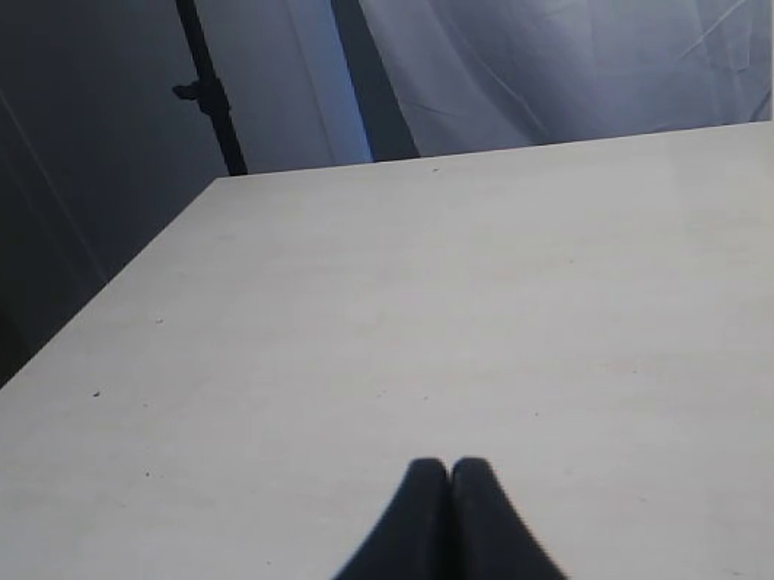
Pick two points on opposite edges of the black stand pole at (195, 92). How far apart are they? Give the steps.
Actual span ≈ 4.7 cm
Opposite edges: (179, 98), (220, 84)
Span in pixels = √((220 - 179)² + (98 - 84)²) = 43 px
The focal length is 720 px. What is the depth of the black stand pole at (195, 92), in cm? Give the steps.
Depth = focal length · actual span / span in pixels = 720 · 4.7 / 43 = 78.7 cm
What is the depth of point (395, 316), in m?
0.48
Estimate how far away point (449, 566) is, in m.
0.09
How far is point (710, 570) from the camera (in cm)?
28.6
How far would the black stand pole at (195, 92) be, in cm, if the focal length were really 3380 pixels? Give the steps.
Depth = focal length · actual span / span in pixels = 3380 · 4.7 / 43 = 369.4 cm
